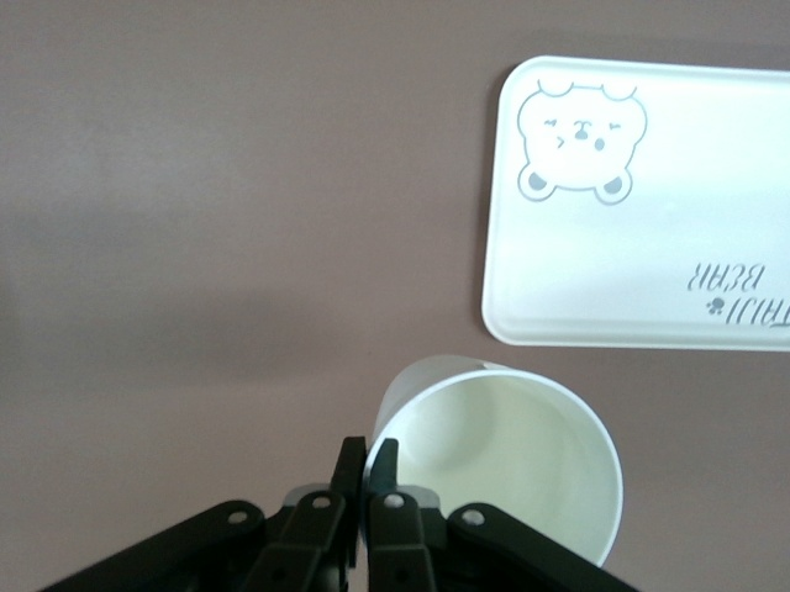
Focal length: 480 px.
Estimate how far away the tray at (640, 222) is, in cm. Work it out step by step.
Real span ≈ 22.6 cm
Edges: (635, 346), (641, 63)
Apparent span = √((641 − 635)² + (346 − 63)²) = 283 px
Depth = focal length × real span / apparent span = 480 × 22.6 / 283 = 38.3 cm
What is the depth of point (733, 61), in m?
0.36
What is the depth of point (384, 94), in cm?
35.8
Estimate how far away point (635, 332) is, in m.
0.41
